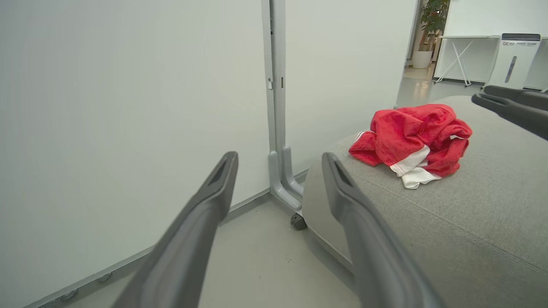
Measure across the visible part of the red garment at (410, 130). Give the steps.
Physical size ~ 13.1 cm
Edges: (409, 170), (411, 107)
Size in the image = sqrt((411 - 409)**2 + (170 - 107)**2) = 63 px
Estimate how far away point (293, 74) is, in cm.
71.2
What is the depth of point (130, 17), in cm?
40.1
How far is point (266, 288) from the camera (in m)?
0.547
